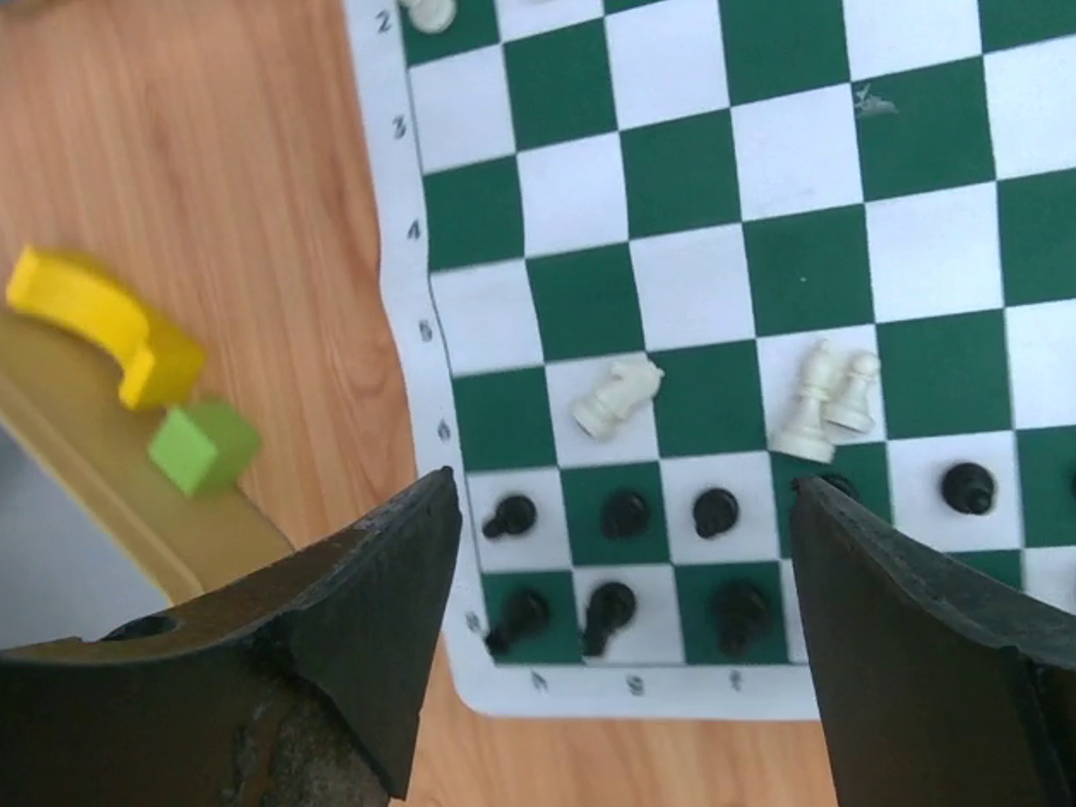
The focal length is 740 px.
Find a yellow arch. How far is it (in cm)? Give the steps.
Pixel: (65, 292)
Opposite edges: (18, 259), (187, 396)
Apparent size = sqrt((187 - 18)^2 + (396 - 259)^2) = 218 px
Real size ≈ 8.2 cm
Depth = focal length * real size / apparent size = 740 * 8.2 / 218 = 27.8 cm
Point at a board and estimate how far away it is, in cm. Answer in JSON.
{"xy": [994, 182], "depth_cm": 21.5}
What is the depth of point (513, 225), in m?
0.26
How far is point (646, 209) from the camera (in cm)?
24.4
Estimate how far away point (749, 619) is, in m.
0.24
